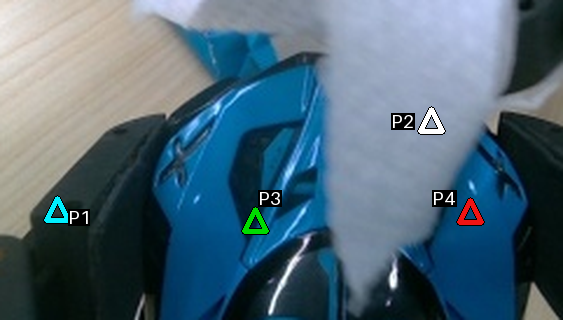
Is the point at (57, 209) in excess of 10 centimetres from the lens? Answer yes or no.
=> no
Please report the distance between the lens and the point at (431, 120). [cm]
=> Somewhere near 8.7 centimetres.
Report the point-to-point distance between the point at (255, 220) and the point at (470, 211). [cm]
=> 3.2 centimetres or so.
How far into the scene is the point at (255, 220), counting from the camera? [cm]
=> Roughly 7.7 centimetres from the viewpoint.
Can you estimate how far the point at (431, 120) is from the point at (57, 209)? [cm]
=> About 6.0 centimetres, straight-line.
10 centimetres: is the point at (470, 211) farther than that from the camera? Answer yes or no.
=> no
